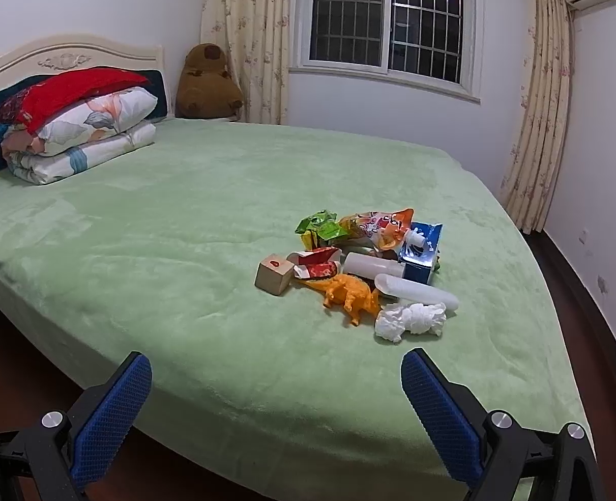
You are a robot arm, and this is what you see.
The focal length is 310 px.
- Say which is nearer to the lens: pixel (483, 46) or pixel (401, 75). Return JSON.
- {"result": "pixel (483, 46)"}
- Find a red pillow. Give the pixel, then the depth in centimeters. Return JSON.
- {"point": [70, 94], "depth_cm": 83}
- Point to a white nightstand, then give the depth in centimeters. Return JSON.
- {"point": null, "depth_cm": null}
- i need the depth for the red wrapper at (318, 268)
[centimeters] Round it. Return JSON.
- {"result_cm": 42}
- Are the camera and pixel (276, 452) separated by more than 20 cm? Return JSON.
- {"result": true}
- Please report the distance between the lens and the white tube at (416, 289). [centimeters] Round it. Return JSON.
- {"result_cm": 35}
